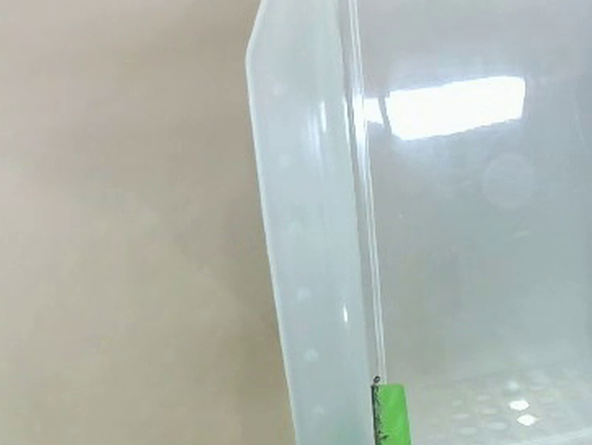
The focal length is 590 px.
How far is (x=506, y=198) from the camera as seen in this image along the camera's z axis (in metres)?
0.174

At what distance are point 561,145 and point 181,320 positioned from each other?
0.137 metres

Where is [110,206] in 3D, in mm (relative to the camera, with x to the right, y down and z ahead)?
(-62, -6, 191)

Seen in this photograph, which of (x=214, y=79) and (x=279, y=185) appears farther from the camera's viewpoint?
(x=214, y=79)

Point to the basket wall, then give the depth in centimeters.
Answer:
(309, 331), 9.1 centimeters

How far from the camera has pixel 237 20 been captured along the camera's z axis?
6.71 inches

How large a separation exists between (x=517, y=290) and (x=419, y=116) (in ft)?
0.216

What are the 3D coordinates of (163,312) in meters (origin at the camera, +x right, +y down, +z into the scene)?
(-0.046, 0.031, 0.199)

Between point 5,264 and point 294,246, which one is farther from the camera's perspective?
point 5,264

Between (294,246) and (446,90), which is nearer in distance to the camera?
(294,246)

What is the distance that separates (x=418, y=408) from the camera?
0.199 metres

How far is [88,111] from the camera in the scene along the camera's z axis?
0.183m

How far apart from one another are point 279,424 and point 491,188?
0.368ft

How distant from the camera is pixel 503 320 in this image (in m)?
0.189

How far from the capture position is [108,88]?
180mm

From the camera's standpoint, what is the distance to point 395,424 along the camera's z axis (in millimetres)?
123

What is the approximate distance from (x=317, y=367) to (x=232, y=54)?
11.2 centimetres

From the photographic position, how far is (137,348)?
20.4 cm
